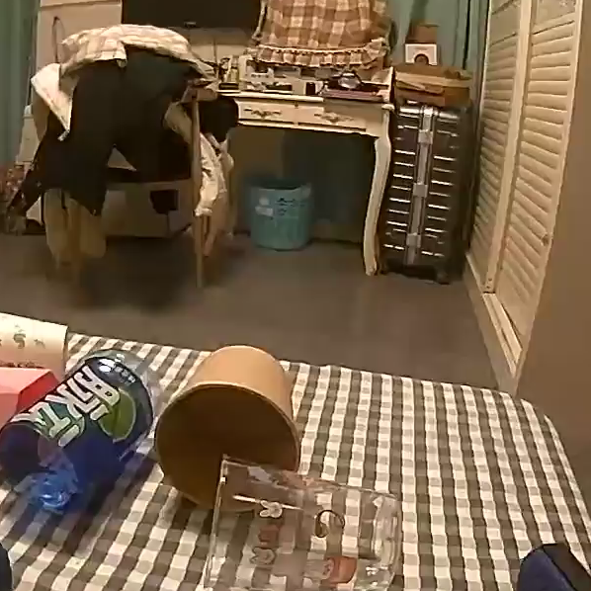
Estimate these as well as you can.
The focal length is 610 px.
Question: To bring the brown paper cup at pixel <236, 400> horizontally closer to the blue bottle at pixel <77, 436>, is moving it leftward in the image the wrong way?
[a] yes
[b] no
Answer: [b] no

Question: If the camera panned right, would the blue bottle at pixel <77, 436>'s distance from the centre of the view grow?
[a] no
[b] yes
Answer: [b] yes

